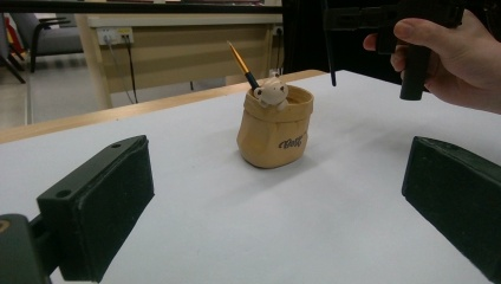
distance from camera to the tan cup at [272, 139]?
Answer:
Around 0.274 metres.
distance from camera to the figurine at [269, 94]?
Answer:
Around 0.246 metres.
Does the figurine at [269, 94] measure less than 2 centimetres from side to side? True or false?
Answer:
False
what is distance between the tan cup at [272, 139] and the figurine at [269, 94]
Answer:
Close to 0.051 metres.
